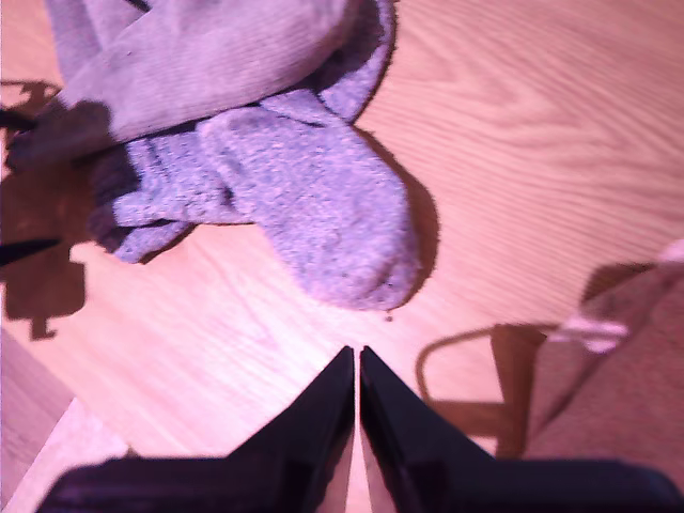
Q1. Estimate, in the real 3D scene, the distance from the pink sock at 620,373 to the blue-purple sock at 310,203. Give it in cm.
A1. Measured point to point, the pink sock at 620,373 and the blue-purple sock at 310,203 are 17.1 cm apart.

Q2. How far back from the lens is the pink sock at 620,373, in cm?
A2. The distance from the camera to the pink sock at 620,373 is 20.9 cm.

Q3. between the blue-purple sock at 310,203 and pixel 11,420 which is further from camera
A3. For the blue-purple sock at 310,203 versus pixel 11,420, the deeper object is pixel 11,420.

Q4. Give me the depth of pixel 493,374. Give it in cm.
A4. Pixel 493,374 sits 24.4 cm from the camera.

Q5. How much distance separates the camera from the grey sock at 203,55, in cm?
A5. The grey sock at 203,55 has a depth from the camera of 26.7 cm.

